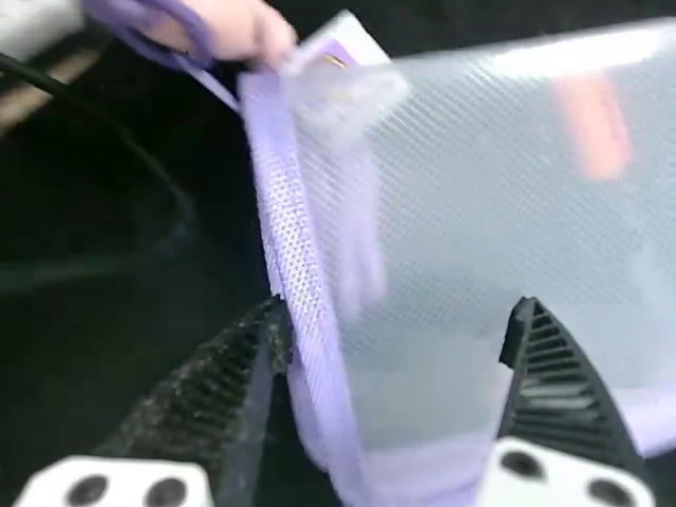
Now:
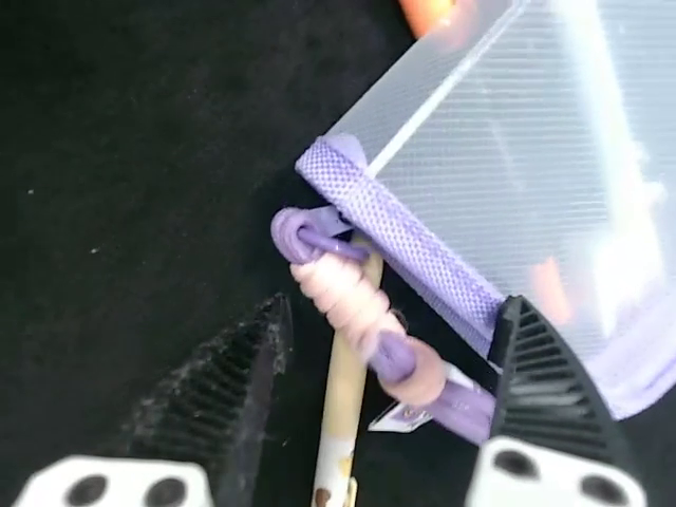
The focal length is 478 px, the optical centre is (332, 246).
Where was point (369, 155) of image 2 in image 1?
moved
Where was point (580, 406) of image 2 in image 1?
on the gripper
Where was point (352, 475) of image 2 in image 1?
out of view
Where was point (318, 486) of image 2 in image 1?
out of view
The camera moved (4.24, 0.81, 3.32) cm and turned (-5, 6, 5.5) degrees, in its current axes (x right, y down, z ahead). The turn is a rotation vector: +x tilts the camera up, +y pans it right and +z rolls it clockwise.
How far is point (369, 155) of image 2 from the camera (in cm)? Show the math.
Match in image 1: it moved, so can't triangulate
Depth by eye ≈ 13.4 cm
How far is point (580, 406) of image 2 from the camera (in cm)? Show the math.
Match in image 1: it moves with the camera, so can't triangulate
Depth by eye ≈ 8.7 cm
